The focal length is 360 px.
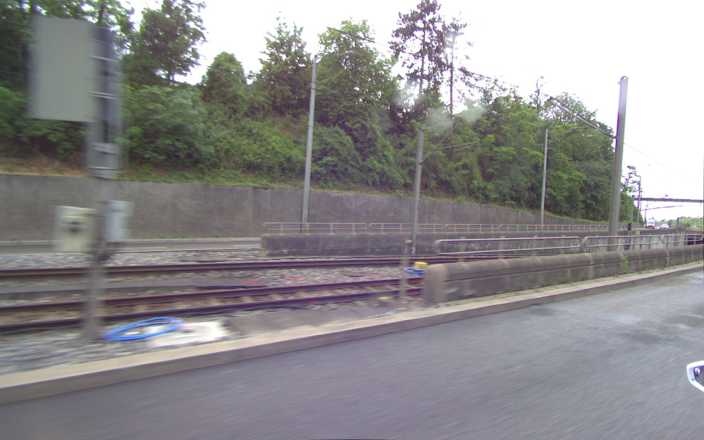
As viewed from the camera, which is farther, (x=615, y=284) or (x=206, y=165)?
(x=206, y=165)

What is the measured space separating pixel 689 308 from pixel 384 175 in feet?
80.0

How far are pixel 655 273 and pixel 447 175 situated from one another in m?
24.5

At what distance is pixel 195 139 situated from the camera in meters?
21.9

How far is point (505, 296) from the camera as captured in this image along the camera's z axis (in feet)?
21.2

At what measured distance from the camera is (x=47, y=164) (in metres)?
18.1

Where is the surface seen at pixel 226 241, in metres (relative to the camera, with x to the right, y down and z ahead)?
(-6.04, 0.87, 16.94)

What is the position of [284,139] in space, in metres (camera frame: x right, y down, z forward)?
(-5.35, -6.07, 27.53)

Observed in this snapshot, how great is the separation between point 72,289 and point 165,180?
45.4ft

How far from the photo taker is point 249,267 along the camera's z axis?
33.5 feet

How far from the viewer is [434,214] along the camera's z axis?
30.9 metres

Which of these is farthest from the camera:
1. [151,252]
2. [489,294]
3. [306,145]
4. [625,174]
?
[625,174]

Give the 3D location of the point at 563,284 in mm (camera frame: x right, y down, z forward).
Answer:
(4510, 1280, 7785)

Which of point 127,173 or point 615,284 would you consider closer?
point 615,284

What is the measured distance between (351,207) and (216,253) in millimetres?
14153

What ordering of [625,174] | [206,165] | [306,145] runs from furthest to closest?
[625,174]
[306,145]
[206,165]

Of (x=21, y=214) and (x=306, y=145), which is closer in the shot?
(x=21, y=214)

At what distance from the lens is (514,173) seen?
41676 millimetres

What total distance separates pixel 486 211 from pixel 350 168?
602 inches

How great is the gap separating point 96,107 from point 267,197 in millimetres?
18553

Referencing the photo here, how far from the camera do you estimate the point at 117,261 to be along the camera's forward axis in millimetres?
10048

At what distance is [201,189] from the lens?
20.6 meters

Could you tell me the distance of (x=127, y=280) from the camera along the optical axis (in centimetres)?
783
